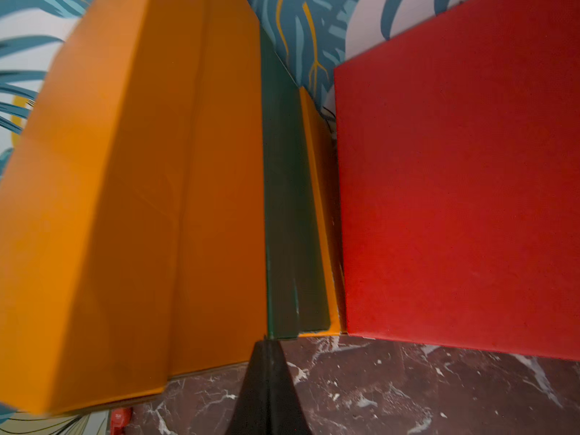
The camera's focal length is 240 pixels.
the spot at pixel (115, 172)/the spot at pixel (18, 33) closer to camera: The spot at pixel (115, 172)
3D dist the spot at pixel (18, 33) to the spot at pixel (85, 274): 420 mm
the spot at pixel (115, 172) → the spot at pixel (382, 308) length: 244 mm
